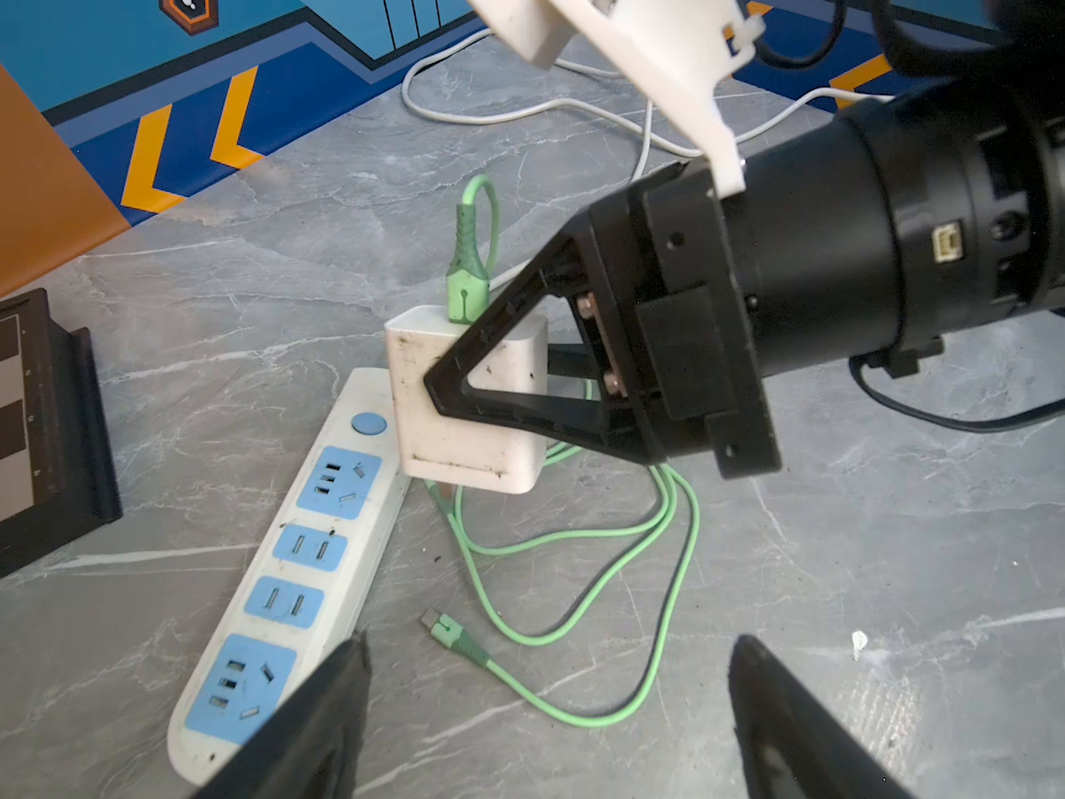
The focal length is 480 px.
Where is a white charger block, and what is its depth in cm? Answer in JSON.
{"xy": [477, 455], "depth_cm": 17.3}
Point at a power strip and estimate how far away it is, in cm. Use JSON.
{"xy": [293, 609], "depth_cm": 21.6}
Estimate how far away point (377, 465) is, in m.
0.254
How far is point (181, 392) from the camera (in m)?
0.312
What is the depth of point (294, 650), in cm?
20.7
